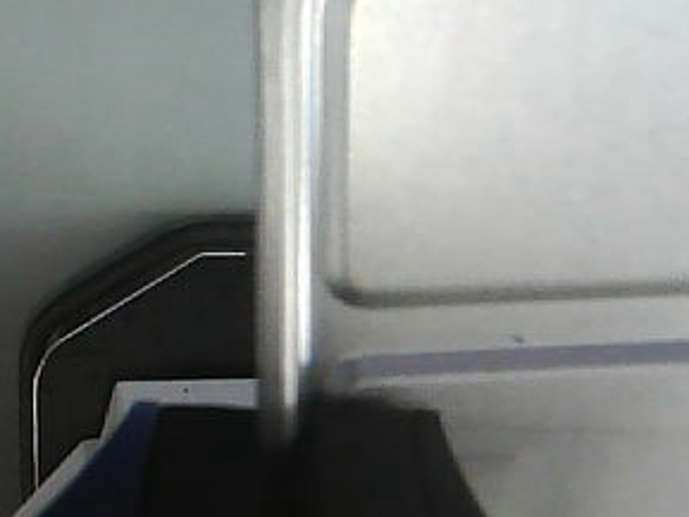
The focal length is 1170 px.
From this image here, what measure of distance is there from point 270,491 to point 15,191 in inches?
31.28

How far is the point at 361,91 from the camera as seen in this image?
0.11 metres

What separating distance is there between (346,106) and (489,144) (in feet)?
0.05

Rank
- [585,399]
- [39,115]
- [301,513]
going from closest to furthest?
1. [301,513]
2. [585,399]
3. [39,115]

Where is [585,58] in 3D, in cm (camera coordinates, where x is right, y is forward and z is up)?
(2.3, 11.7, 2.0)

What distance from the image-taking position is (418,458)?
108 mm

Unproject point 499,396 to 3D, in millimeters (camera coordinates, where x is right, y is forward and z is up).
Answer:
(16, 125, -14)

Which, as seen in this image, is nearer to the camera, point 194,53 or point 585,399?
point 585,399

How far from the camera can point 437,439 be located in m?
0.11

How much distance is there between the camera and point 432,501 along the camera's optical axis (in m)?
0.10

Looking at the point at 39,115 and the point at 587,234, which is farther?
the point at 39,115

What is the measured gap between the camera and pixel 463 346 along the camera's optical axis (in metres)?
0.12

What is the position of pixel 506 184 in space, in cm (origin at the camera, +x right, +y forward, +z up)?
(1.6, 11.9, 0.7)

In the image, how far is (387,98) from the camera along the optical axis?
115mm

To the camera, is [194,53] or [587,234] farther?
[194,53]

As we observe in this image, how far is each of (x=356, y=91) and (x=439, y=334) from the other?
27 millimetres

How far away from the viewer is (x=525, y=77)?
0.382 feet

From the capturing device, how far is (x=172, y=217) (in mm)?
927

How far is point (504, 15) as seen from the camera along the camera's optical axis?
0.11 metres

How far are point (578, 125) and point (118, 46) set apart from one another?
792 mm

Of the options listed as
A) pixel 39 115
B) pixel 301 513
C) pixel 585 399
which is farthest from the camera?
pixel 39 115

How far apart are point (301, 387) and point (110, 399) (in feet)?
2.69

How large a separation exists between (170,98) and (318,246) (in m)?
0.79
